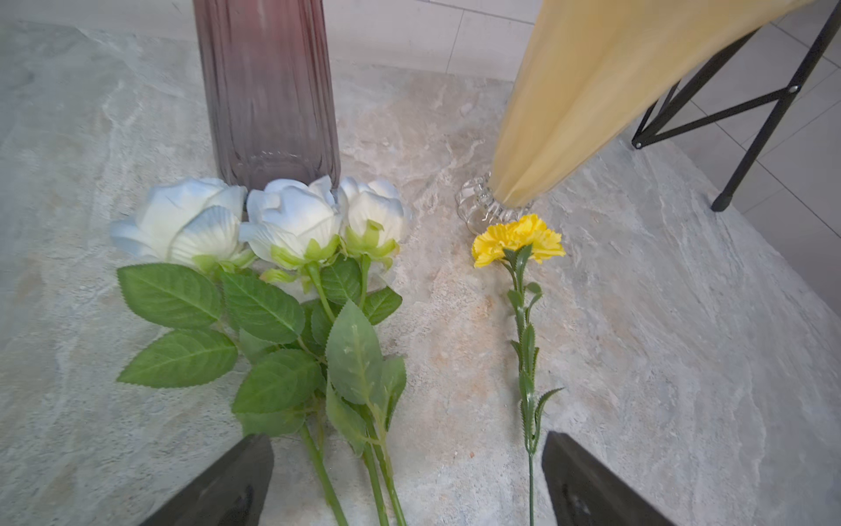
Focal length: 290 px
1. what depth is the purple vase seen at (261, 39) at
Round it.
about 17 cm
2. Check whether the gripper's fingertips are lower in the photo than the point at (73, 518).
no
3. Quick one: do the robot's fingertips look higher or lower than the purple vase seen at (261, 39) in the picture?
lower
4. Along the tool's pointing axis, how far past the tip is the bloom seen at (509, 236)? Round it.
about 17 cm
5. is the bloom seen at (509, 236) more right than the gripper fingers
yes
